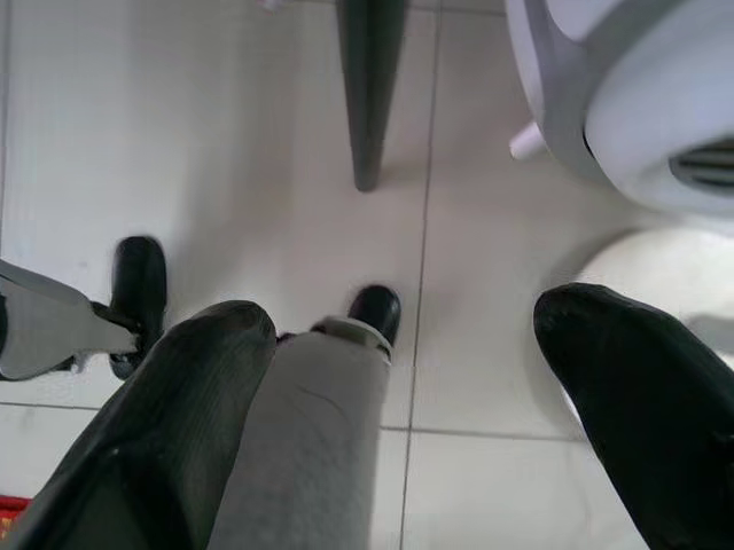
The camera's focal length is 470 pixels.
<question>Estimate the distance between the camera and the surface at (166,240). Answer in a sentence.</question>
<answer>The distance from the camera to the surface at (166,240) is 61.5 centimeters.</answer>
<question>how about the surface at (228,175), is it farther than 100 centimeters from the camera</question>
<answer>no</answer>
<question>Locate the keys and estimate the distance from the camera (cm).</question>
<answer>I'd need a view that shows the keys, and this one doesn't.</answer>
